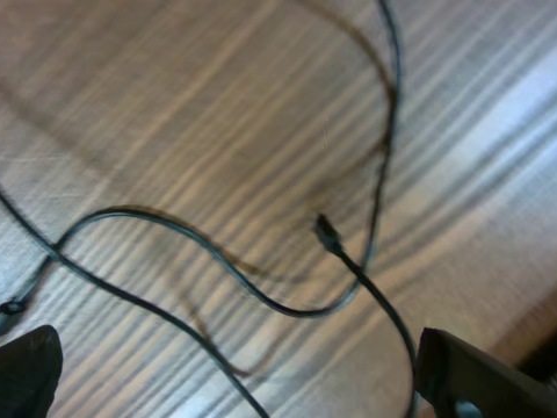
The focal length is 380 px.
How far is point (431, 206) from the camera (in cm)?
18.4
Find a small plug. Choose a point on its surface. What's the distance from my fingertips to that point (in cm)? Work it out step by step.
Where the fingertips would meet: pixel (243, 346), depth ~ 9.5 cm
Small plug: pixel (326, 233), depth ~ 18.3 cm
Ahead = object depth - fingertip depth = 18.3 - 9.5 = 8.8 cm
Right of the fingertips ~ 4.0 cm
Down from the fingertips ~ -2.2 cm
Straight-line distance = sqrt(ahead**2 + right**2 + down**2) = sqrt(8.8**2 + 4.0**2 + (-2.2)**2) = 9.9 cm
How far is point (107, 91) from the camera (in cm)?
16.3
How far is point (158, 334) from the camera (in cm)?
19.0
